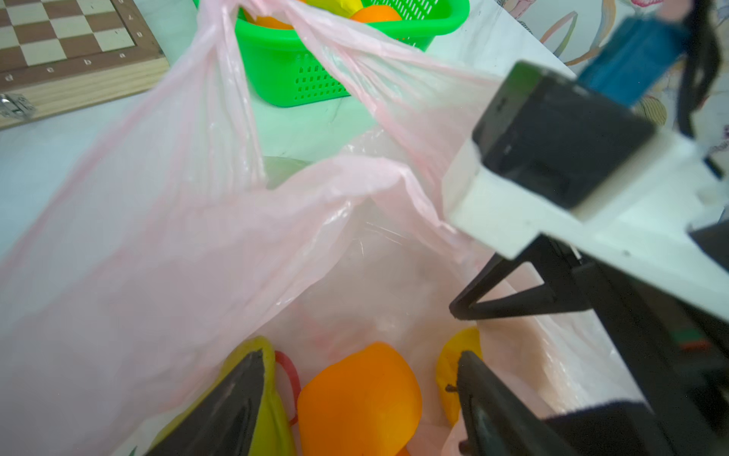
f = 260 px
Operator: A stop to keep the yellow-green fruit at pixel (272, 394) from being dragged toward the gripper should go on which side of the yellow-green fruit at pixel (272, 394), right or left, in the camera's view?
Robot: Right.
Operator: From the camera's view, to sweep the yellow-green fruit at pixel (272, 394) away from the gripper, do you sweep to the left?
Robot: Yes.
